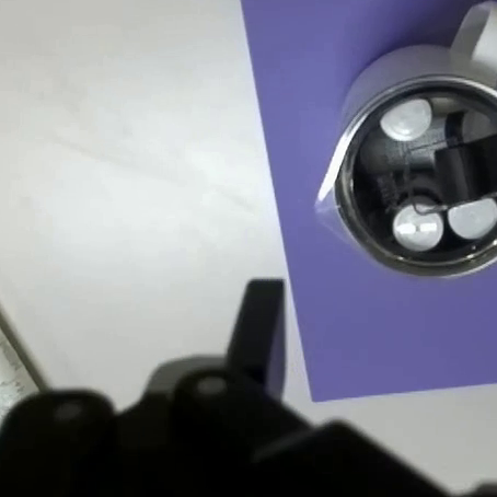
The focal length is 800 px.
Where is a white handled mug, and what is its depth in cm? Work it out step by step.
Position in the image: (430, 104)
Opposite edges: (406, 272), (489, 2)
Apparent size = √((489 − 406)² + (272 − 2)²) = 282 px
Physical size ≈ 11.8 cm
Depth = focal length × physical size / apparent size = 800 × 11.8 / 282 = 33.5 cm
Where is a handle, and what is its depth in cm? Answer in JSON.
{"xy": [488, 33], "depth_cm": 32.8}
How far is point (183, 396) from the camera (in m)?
0.11
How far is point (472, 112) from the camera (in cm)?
31.9
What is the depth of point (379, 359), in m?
0.46
